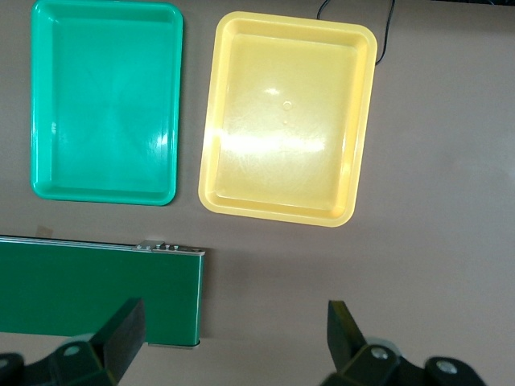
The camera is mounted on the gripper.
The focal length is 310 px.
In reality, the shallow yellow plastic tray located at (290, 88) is 261 millimetres wide.
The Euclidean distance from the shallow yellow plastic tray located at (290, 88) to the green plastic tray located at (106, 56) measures 327 millimetres.
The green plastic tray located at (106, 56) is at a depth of 539 millimetres.
